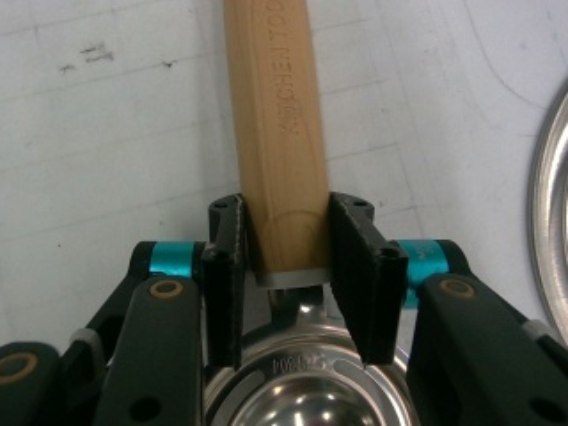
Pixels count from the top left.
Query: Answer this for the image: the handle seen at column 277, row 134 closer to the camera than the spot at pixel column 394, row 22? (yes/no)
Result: Yes.
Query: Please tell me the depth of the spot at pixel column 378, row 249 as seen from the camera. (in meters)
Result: 0.070 m.
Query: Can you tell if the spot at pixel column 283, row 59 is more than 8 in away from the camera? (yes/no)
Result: No.
